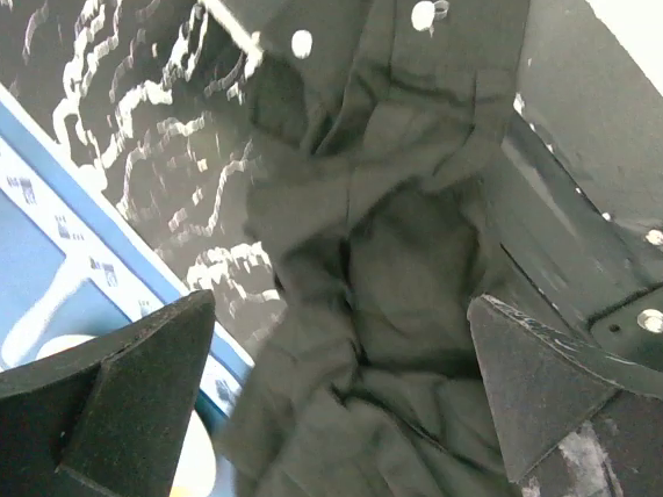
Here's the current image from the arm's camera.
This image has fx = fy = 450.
### For this image, determine the depth of pixel column 222, row 187. [cm] Answer in JSON.
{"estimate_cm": 35.4}

### Is it more than 60 centimeters from the camera to pixel column 275, row 36? Answer in JSON.
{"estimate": false}

### Which is nearest the camera out of pixel column 409, row 321 and pixel column 639, row 69? Answer in JSON.
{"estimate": "pixel column 639, row 69"}

### camera to pixel column 550, row 6 distance pls
[cm] Answer in JSON.
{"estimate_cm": 23.7}

### I need to know if pixel column 376, row 213 is closer than 64 centimeters to the camera. Answer in JSON.
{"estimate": true}

### Quick check: how far is pixel column 639, row 69 from pixel column 275, row 36, in cm? Answer in JSON.
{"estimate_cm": 20.3}

### Does the gap between the lens and pixel column 386, row 371 exceed 50 centimeters? Answer in JSON.
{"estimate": false}

### Between pixel column 386, row 371 and pixel column 376, row 213, how far is it, in cm? Answer in JSON.
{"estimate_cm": 12.3}

